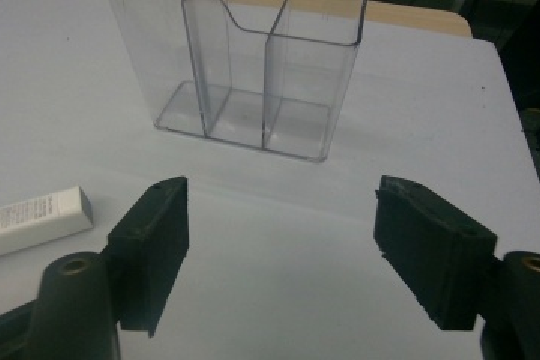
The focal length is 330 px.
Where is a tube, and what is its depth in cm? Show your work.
Position in the image: (6, 225)
Edge pixels: (3, 207), (16, 250)
Apparent size = √((16 − 3)² + (250 − 207)²) = 45 px
Actual size ≈ 2.4 cm
Distance from the camera = focal length × actual size / apparent size = 330 × 2.4 / 45 = 17.6 cm
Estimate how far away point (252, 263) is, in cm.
17.8
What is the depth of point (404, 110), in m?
0.251
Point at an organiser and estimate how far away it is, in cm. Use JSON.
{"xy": [258, 74], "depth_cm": 17.5}
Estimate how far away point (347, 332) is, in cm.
15.8
